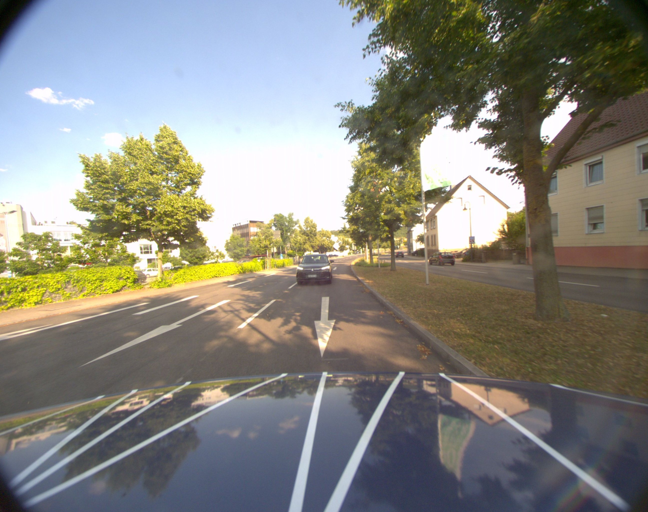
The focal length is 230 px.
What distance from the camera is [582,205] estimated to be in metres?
14.2

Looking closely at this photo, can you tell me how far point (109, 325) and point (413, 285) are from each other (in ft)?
34.7

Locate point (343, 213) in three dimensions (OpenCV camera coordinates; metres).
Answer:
(1.26, -3.12, 15.64)

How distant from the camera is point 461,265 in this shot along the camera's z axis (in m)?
23.8

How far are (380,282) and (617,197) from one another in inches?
554

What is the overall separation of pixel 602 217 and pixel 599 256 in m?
2.24

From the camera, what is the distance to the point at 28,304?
819 centimetres

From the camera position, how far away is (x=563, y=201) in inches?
603

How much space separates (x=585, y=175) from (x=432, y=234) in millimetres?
25805

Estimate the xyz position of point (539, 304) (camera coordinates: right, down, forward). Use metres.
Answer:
(3.81, 0.81, 4.06)

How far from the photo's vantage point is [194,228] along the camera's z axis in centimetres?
1490

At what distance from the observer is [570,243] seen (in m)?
15.1

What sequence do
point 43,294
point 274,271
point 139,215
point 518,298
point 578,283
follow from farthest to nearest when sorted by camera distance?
point 274,271 > point 139,215 > point 578,283 > point 43,294 > point 518,298

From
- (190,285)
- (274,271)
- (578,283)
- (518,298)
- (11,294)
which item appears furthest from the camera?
(274,271)

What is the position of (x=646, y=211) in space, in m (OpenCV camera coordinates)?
(16.45, -2.40, 11.67)

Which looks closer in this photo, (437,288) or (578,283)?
(437,288)

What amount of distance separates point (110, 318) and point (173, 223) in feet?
17.5

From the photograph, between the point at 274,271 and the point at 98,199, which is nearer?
the point at 98,199

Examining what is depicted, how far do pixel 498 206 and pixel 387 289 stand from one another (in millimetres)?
34794

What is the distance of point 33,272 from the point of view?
71.5 feet

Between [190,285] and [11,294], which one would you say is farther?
[190,285]

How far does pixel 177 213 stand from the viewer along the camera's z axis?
432 inches

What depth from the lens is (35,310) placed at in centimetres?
815
